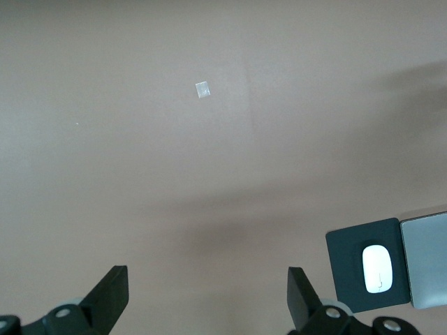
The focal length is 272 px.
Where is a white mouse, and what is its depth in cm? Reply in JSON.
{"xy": [377, 268], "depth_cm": 59.2}
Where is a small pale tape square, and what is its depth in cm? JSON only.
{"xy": [203, 90], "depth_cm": 56.1}
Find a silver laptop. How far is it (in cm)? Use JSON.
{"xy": [427, 260], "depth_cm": 59.2}
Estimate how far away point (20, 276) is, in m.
0.630
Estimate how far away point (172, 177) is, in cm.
58.8
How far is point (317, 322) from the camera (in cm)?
10.0
